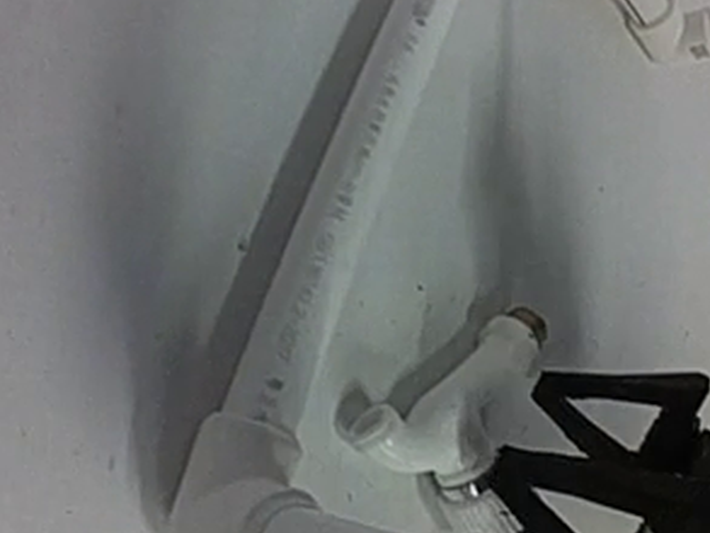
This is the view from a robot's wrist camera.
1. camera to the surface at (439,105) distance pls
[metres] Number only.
0.355
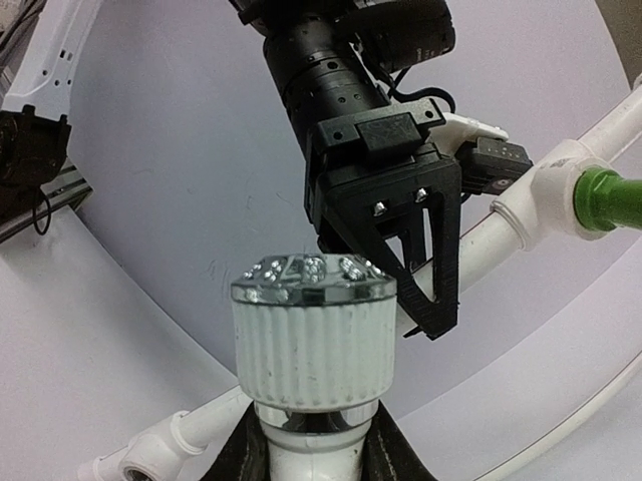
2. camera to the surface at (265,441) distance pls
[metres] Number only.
0.070
